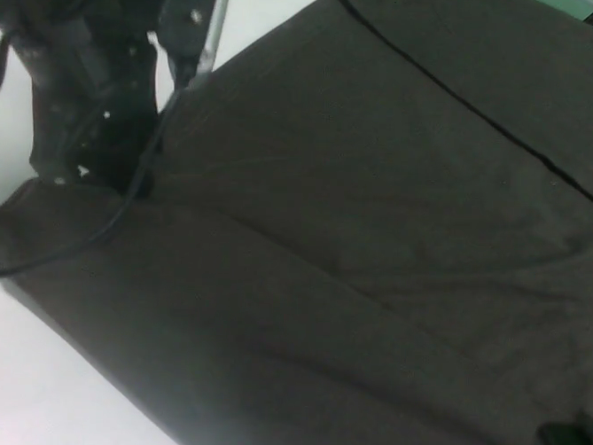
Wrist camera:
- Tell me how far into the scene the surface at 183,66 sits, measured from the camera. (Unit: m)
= 0.464
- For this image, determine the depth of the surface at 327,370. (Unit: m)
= 0.471
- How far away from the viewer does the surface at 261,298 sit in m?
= 0.504
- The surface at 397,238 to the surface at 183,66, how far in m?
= 0.179
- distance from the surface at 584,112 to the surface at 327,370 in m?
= 0.309
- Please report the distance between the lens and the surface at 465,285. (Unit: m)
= 0.512
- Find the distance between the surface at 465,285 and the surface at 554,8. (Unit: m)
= 0.322
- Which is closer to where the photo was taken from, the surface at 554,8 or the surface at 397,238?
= surface at 397,238
